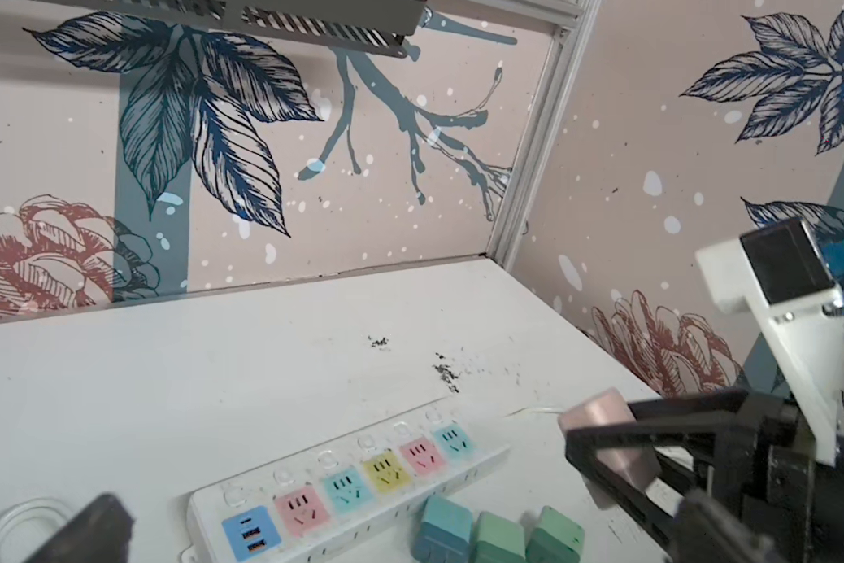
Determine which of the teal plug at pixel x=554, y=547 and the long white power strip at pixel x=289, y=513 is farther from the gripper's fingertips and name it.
The teal plug.
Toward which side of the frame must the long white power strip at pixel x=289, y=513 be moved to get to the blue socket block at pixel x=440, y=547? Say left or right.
Right.
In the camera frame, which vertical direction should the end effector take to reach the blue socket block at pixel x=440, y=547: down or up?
Down.
